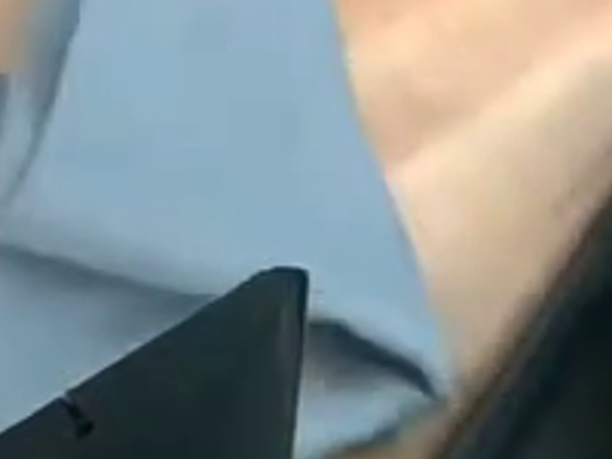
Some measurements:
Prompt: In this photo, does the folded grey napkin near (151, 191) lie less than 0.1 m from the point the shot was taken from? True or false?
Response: false

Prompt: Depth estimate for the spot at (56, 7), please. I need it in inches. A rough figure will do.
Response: approximately 10 in

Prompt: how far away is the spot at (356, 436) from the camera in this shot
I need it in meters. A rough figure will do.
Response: approximately 0.23 m

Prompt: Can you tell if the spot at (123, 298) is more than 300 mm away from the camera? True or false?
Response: false

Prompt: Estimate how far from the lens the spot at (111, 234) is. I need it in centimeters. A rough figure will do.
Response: approximately 21 cm

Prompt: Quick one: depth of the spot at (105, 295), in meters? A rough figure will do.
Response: approximately 0.23 m

